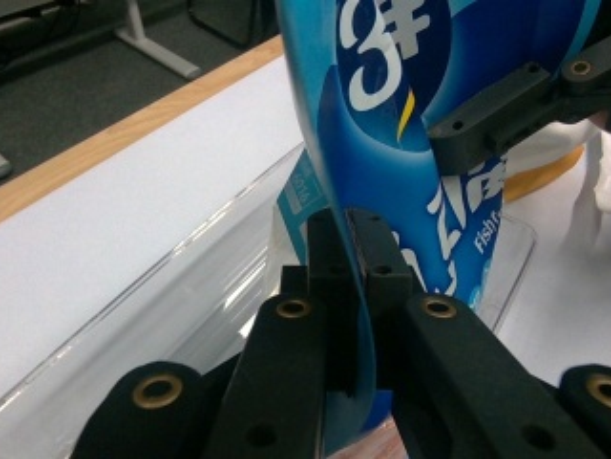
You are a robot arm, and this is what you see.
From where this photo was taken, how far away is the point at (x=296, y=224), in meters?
0.139 meters
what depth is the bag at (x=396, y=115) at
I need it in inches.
4.0 inches
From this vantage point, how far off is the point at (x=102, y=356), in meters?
0.263 meters
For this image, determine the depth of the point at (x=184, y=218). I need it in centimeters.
33.9 centimeters
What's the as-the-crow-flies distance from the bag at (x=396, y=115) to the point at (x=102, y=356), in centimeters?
24.7 centimeters
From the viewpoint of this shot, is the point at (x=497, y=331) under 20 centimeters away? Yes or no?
No
